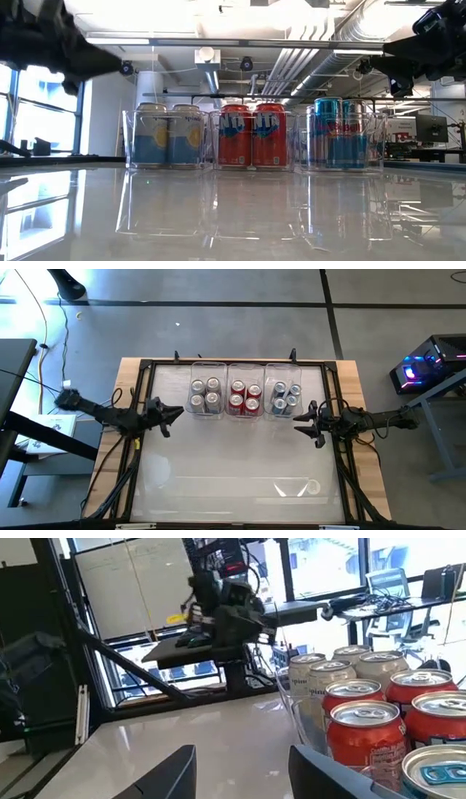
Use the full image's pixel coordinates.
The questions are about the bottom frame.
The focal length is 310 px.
* **gripper lateral delta to the cans at 384,738:** right: 4.6 inches
* **the cans at 384,738 forward separation from fingertips along the gripper's pointing direction:** 4.5 inches
